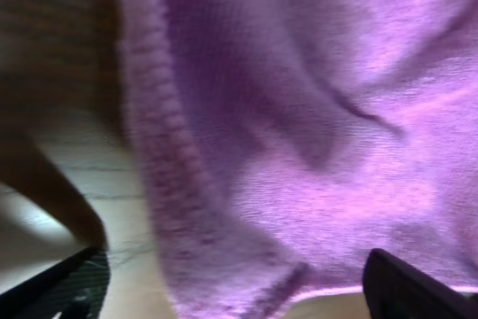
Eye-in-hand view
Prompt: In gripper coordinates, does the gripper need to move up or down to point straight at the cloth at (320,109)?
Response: up

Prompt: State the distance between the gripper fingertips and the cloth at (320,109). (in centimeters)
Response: 6.7

